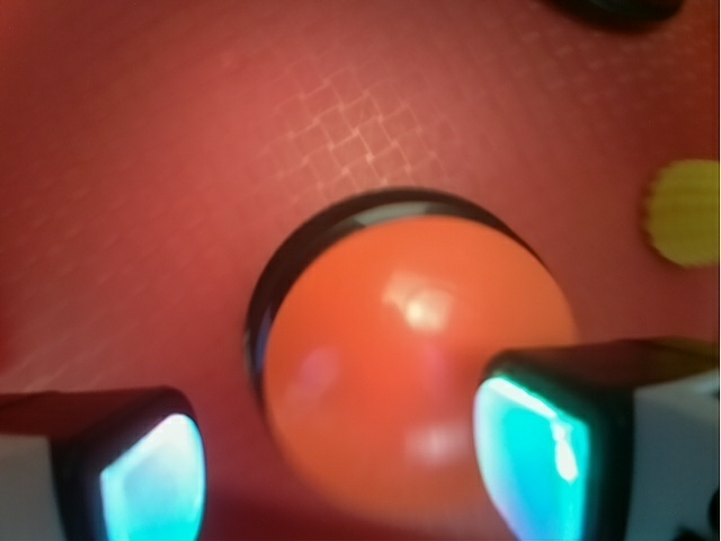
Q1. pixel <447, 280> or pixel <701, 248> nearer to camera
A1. Pixel <447, 280>.

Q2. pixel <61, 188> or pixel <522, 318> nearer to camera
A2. Pixel <522, 318>.

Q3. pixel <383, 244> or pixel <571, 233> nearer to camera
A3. Pixel <383, 244>.

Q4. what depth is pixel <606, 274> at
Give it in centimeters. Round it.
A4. It's roughly 12 centimetres from the lens.

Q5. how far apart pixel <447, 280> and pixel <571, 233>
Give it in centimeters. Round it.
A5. Around 7 centimetres, point to point.

